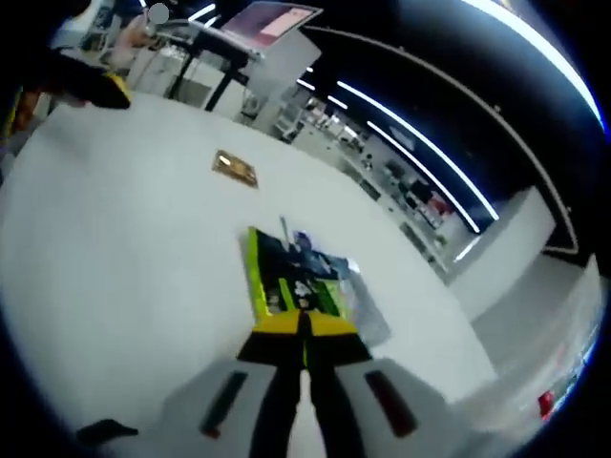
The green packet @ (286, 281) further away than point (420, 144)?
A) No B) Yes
A
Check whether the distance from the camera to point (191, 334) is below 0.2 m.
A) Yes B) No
A
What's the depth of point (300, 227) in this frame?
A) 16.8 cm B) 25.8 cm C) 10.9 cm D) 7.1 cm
B
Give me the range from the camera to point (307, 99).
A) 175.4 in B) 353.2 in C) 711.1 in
A
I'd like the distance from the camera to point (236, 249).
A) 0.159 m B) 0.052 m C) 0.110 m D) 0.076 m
A
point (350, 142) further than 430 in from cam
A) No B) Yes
A
